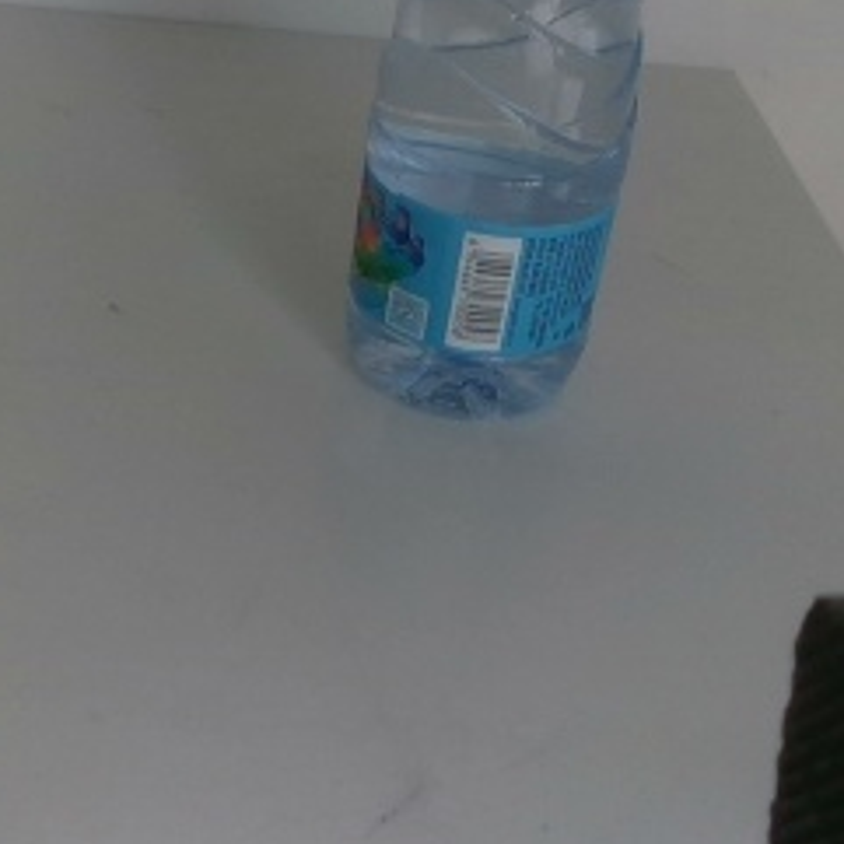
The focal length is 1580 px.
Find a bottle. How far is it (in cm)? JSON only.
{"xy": [516, 47], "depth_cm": 37.2}
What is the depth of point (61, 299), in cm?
45.6
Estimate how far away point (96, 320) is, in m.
0.448
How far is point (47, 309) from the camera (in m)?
0.449
